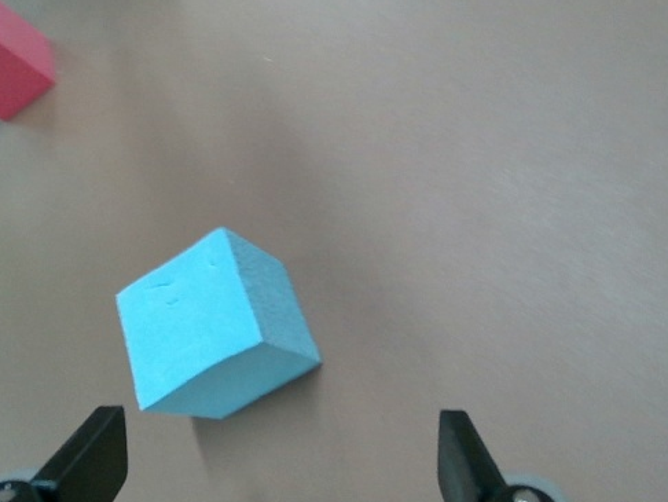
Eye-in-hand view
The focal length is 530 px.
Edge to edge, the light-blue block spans eight centimetres.
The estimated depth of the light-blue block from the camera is twenty-two centimetres.
